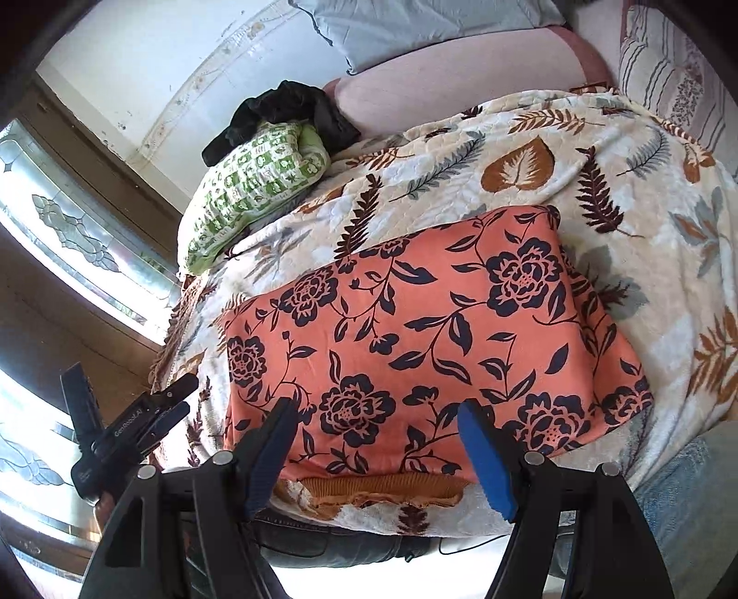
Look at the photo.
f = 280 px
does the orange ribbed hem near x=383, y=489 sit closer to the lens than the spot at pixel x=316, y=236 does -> yep
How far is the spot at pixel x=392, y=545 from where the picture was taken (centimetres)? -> Depth: 43.0 centimetres.
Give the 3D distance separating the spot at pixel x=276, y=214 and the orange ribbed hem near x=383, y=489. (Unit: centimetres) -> About 65.6 centimetres apart.
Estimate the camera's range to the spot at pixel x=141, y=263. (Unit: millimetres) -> The spot at pixel x=141, y=263 sits about 875 millimetres away.
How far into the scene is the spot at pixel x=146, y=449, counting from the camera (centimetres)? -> Roughly 22.2 centimetres.
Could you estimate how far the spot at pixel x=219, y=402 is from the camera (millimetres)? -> 401 millimetres, roughly.
